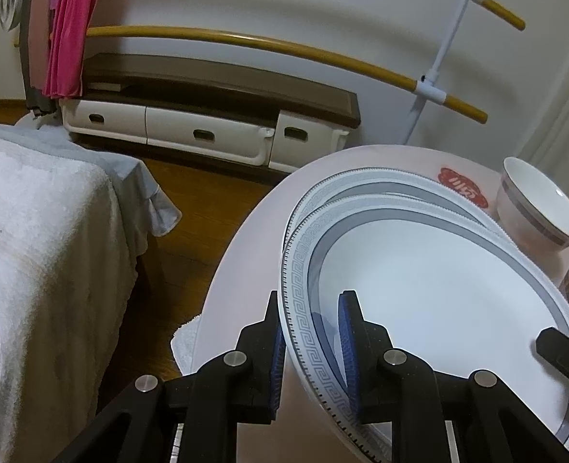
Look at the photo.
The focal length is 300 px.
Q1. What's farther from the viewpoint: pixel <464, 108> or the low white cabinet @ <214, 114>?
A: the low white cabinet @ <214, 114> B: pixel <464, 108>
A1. A

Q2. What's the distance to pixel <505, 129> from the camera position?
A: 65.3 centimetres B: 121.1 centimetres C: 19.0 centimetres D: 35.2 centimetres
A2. B

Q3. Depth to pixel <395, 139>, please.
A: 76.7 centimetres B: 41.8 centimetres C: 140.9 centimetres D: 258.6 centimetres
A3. C

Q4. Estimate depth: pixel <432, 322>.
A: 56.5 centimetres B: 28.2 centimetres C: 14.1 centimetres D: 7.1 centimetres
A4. C

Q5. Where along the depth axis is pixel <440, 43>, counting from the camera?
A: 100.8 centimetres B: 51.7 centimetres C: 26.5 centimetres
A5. A

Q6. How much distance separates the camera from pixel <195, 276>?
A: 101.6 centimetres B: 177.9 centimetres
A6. A

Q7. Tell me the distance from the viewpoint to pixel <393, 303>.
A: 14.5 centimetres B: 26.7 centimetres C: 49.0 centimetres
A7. A

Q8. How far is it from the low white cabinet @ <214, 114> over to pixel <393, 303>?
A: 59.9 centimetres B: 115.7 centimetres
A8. B

